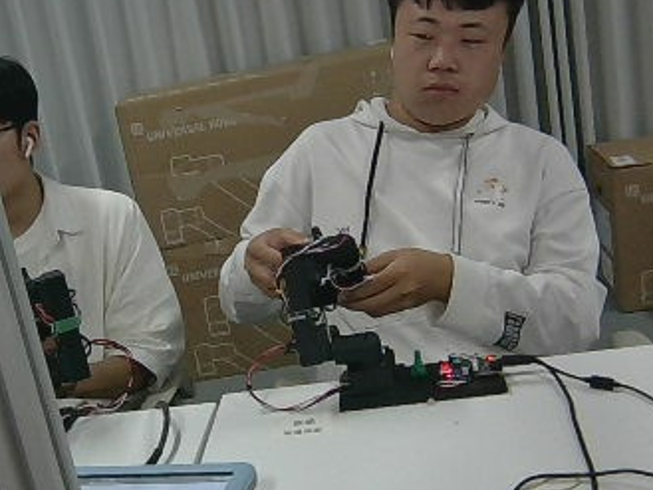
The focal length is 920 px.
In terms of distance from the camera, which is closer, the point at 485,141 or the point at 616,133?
the point at 485,141

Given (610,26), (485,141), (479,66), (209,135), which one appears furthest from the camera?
(610,26)

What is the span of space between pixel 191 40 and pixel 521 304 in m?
2.16

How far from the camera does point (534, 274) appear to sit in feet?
4.70

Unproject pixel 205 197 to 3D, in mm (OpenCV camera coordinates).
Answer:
(-385, -152, 2923)

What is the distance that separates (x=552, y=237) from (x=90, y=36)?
2.24 meters

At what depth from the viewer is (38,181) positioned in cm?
156.9

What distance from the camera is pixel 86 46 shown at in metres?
3.24

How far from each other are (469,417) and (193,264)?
2.01 m

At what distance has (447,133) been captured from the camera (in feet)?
4.89

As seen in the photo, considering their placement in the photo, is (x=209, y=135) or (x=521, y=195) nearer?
(x=521, y=195)

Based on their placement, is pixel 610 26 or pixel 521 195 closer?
pixel 521 195

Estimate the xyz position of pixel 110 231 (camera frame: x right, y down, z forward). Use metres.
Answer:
(-0.369, -0.024, 1.552)

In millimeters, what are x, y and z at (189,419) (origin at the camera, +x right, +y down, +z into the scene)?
(-174, 222, 1159)

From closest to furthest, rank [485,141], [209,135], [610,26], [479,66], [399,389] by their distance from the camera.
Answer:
[399,389] → [479,66] → [485,141] → [209,135] → [610,26]

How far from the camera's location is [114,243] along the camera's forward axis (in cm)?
155.9

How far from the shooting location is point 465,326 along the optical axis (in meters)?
1.35

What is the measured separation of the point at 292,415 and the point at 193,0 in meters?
2.36

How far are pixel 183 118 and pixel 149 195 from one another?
0.27 metres

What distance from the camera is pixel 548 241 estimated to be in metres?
1.47

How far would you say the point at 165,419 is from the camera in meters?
1.11

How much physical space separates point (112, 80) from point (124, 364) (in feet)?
6.66

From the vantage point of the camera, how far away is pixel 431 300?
1.34 metres
